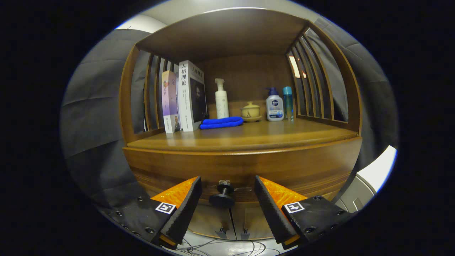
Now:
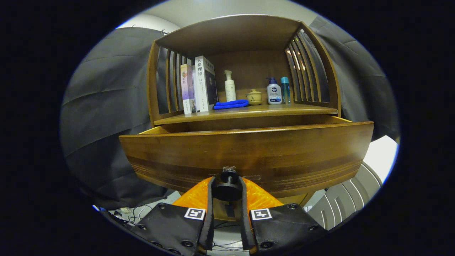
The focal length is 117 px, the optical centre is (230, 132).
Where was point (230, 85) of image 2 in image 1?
[221, 98]
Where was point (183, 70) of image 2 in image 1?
[165, 79]
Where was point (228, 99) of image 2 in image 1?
[219, 115]
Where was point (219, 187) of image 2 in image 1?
on the gripper
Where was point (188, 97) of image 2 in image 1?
[170, 112]
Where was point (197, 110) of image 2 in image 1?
[181, 128]
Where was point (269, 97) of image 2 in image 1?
[269, 112]
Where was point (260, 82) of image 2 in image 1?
[258, 93]
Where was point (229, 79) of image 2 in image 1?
[220, 89]
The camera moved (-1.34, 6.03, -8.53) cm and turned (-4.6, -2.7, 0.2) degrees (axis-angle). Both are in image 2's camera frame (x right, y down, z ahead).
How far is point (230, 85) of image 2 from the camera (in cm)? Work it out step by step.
Same point in image 1: (221, 98)
Lens distortion: too large to triangulate
Depth by eye ≈ 47.2 cm
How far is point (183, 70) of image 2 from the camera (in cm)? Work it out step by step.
Same point in image 1: (165, 79)
Lens distortion: too large to triangulate
Depth by eye ≈ 38.1 cm
